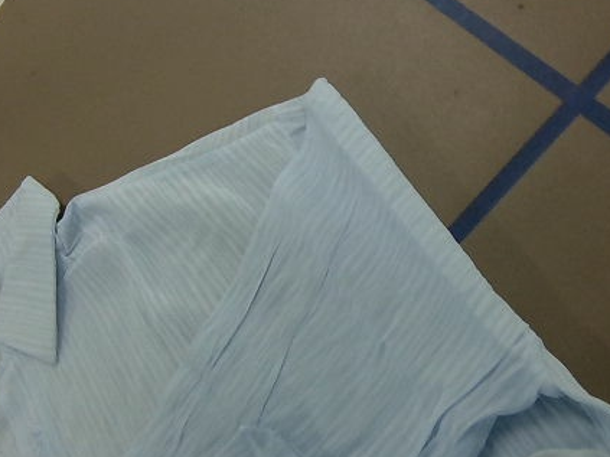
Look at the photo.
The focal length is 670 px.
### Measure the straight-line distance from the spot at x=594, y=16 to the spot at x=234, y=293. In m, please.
0.24 m

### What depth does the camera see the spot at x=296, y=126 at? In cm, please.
37 cm

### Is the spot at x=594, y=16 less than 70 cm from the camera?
yes

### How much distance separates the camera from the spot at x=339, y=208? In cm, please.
34 cm

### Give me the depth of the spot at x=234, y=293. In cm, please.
37 cm

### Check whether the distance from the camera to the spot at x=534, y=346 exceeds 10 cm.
yes

